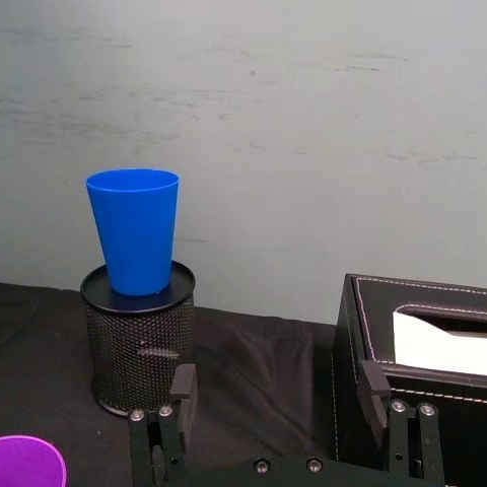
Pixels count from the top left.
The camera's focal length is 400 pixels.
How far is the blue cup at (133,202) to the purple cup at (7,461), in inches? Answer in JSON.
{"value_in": 6.0}
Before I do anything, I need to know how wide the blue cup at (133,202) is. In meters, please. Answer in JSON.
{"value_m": 0.050}
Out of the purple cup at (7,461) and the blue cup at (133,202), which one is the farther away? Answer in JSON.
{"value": "blue cup"}
